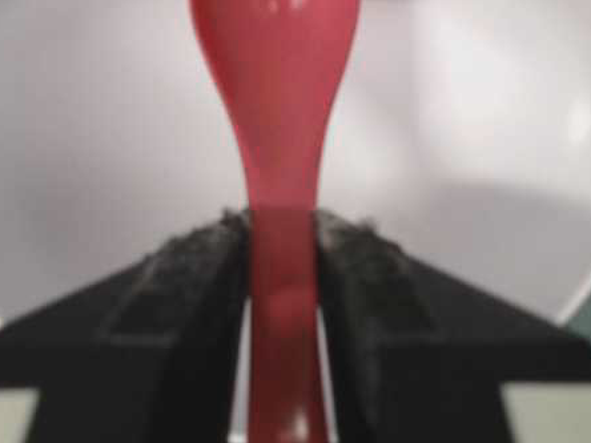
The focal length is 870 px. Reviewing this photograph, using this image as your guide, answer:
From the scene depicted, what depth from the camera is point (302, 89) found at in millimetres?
174

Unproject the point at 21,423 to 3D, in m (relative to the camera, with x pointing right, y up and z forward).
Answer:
(-0.023, -0.017, 0.073)

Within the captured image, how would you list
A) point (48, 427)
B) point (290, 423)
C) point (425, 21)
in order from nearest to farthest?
point (48, 427) → point (290, 423) → point (425, 21)

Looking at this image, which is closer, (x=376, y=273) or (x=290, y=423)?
(x=376, y=273)

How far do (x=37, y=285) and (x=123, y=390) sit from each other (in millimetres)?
138

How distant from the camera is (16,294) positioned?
202mm

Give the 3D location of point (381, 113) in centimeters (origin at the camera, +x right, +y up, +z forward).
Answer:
(2.3, 2.9, 23.2)

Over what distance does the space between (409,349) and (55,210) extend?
149mm

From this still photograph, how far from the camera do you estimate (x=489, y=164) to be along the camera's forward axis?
212 mm

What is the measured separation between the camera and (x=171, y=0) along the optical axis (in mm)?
223

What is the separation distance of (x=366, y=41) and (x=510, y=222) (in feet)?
0.205

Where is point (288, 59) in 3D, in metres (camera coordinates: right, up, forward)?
(-0.001, 0.033, 0.176)

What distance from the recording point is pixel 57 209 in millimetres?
217

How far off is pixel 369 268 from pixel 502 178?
104 mm

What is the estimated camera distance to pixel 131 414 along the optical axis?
7.4 cm

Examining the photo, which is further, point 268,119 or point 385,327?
point 268,119

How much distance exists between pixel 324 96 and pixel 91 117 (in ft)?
0.256

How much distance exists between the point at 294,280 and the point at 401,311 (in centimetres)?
6.2

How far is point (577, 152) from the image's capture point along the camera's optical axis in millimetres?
189

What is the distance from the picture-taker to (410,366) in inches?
3.28

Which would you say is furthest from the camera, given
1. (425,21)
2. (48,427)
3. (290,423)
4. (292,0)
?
(425,21)

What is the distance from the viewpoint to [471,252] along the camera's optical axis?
0.687 ft

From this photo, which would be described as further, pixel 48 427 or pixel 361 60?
pixel 361 60
